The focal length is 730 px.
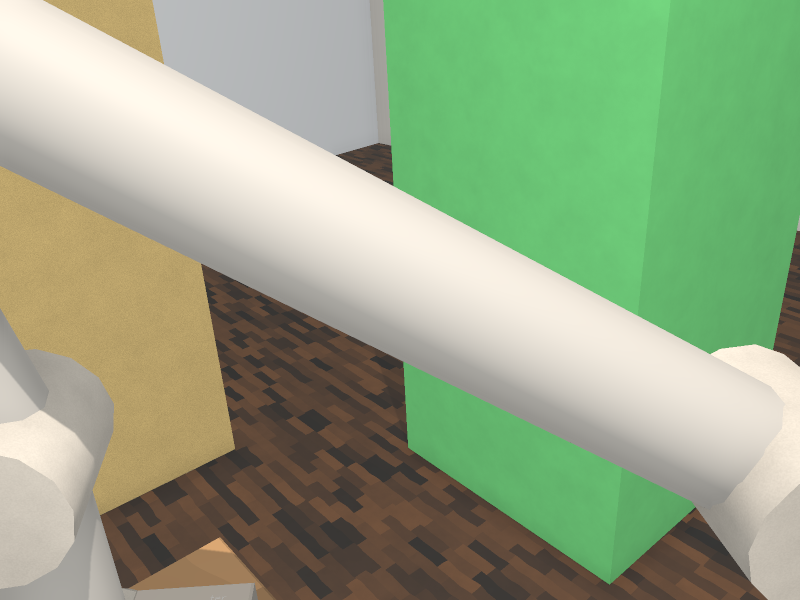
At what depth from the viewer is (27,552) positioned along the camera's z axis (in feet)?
0.99

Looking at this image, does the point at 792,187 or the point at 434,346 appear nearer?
the point at 434,346

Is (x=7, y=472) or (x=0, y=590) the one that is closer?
(x=7, y=472)

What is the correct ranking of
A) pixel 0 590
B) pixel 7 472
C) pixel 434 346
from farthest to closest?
pixel 0 590 > pixel 7 472 > pixel 434 346

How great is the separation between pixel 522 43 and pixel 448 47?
164mm

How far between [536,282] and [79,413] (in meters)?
0.21

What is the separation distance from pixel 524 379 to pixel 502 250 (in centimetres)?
4.6

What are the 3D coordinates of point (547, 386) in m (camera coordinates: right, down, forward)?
(0.051, 0.030, 0.254)

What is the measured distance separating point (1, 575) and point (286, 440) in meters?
1.54

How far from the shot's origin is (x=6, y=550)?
29.9 cm

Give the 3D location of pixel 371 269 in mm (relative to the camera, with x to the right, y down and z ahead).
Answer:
(-9, -10, 239)

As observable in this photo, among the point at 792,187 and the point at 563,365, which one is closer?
the point at 563,365

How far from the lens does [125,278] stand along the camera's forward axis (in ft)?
4.86

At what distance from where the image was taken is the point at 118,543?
1536mm

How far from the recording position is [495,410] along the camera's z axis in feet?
4.80

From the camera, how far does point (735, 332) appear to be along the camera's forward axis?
54.80 inches

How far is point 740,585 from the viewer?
4.457ft

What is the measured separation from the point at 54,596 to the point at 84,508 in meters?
0.05

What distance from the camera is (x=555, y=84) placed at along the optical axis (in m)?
1.10

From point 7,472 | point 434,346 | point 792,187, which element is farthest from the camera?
point 792,187

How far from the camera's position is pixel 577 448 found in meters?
1.32

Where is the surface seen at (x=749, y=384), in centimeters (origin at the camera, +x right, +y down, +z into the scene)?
(13.2, 3.2, 27.6)

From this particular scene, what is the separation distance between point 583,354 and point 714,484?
0.07 m
